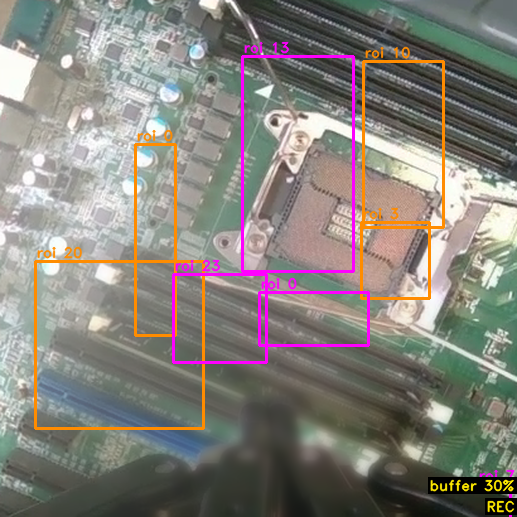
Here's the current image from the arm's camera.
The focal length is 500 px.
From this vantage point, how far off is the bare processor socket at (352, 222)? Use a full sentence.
The bare processor socket at (352, 222) has a depth from the camera of 8.3 inches.
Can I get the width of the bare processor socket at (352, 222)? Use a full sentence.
A grasp on the bare processor socket at (352, 222) requires a jaw opening of about 2.2 inches.
